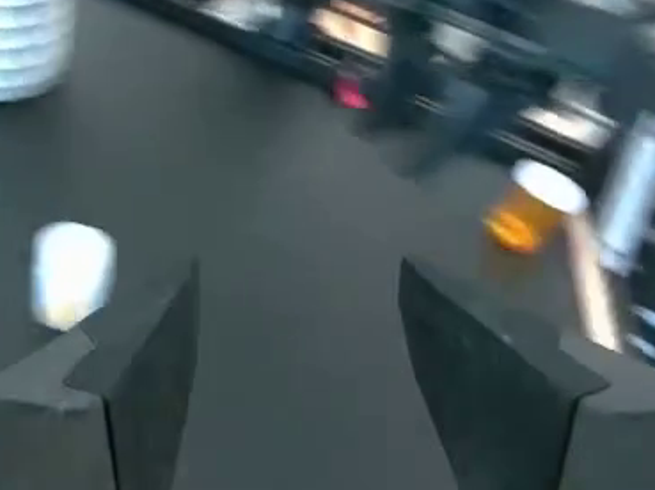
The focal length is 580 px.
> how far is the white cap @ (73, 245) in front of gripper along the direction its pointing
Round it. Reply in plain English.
The forward distance from the fingertips along the gripper's pointing direction to the white cap @ (73, 245) is 0.18 m.
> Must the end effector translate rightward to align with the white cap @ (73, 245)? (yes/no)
No.
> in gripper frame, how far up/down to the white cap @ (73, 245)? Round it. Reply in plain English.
The gripper's vertical error to the white cap @ (73, 245), expressed in its own frame, is 0.08 m down.
